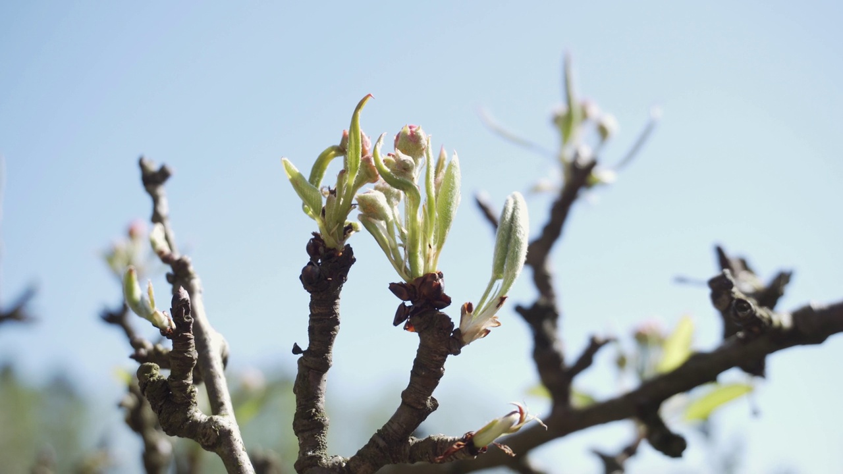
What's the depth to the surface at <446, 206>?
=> 8 inches
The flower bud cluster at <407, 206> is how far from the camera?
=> 8 inches
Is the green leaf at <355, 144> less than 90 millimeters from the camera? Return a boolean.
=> false
